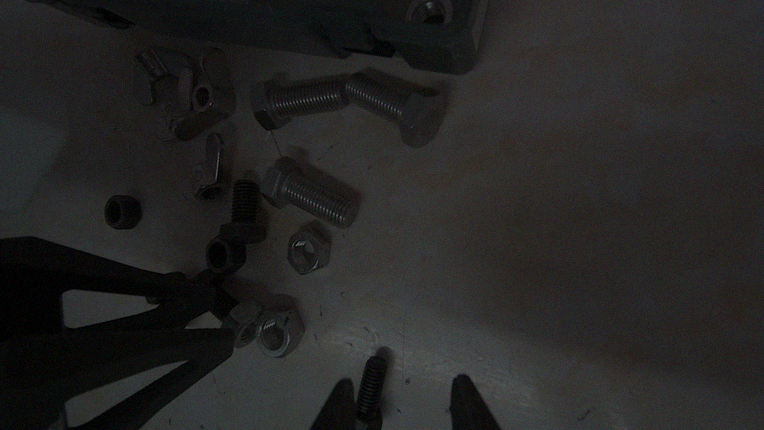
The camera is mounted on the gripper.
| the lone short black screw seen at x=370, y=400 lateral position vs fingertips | 1.9 centimeters left |
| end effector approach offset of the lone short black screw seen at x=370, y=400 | 4.7 centimeters |
